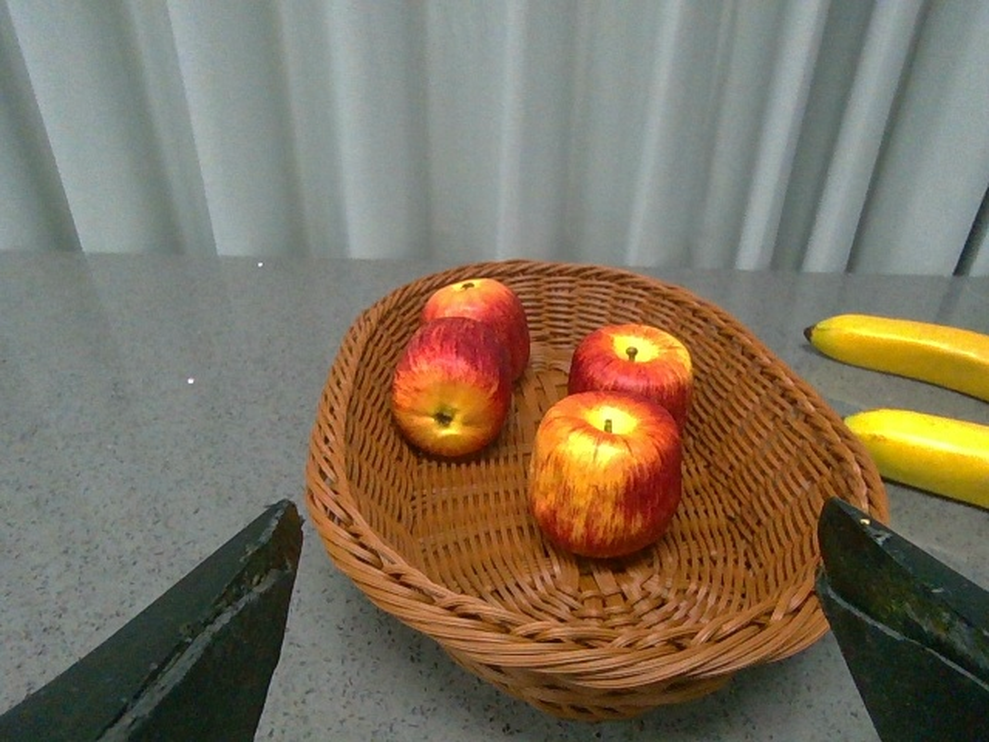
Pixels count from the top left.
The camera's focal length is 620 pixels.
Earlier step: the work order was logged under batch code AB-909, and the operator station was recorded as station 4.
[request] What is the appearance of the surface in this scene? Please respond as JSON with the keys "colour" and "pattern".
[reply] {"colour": "grey", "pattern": "speckled"}
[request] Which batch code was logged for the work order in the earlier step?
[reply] The batch code logged for the work order was AB-909.
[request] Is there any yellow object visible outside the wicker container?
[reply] Yes, there are yellow objects visible outside the wicker container.
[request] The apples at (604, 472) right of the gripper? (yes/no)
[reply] Yes
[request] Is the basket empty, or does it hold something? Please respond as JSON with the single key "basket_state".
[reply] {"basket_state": "holds something"}
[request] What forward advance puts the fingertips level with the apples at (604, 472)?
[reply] The apples at (604, 472) is 4.5 in ahead.
